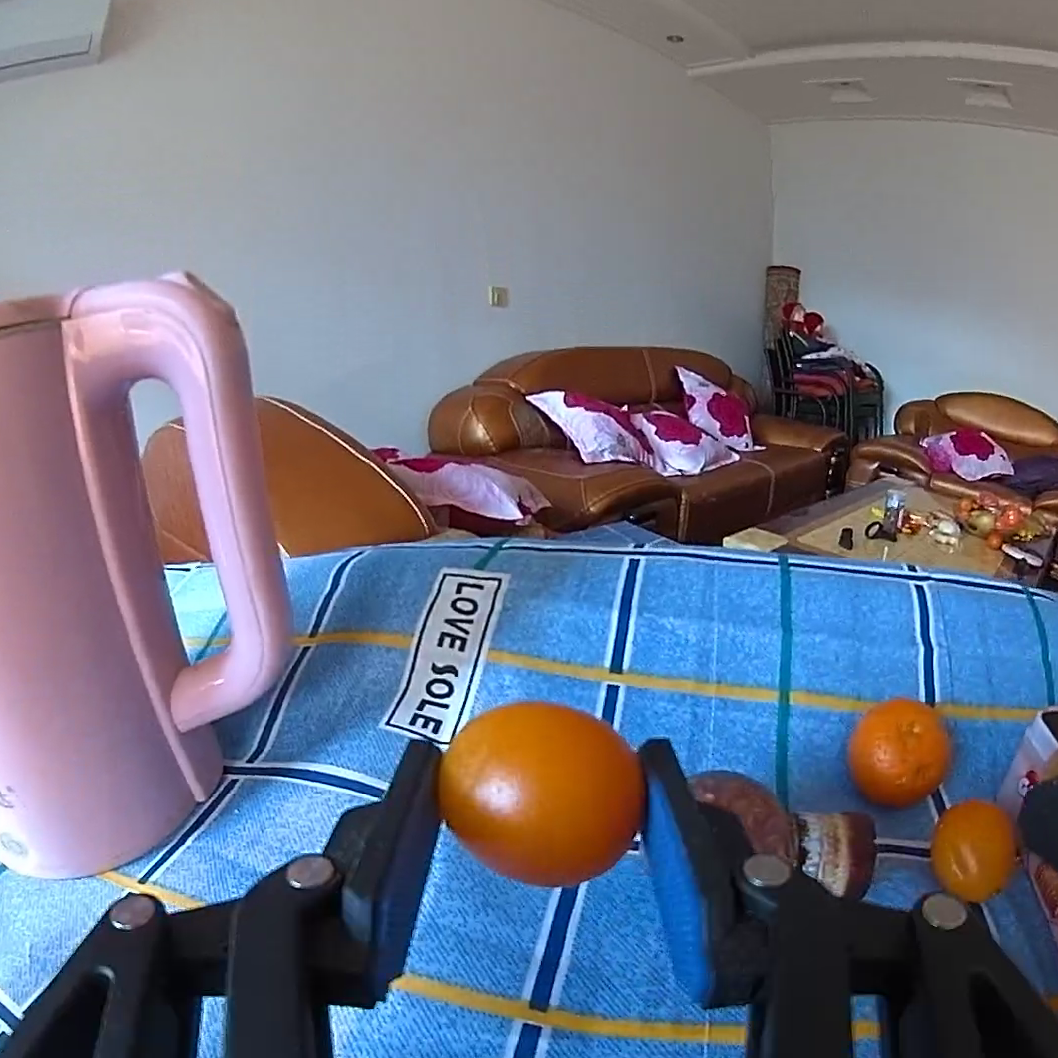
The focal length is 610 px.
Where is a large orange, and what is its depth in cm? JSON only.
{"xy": [540, 786], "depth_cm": 10.1}
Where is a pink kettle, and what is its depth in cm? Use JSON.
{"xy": [63, 701], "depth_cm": 16.7}
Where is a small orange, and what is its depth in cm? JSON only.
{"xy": [972, 844], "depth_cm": 16.5}
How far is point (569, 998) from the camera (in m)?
0.15
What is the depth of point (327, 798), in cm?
22.7
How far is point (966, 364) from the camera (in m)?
3.06
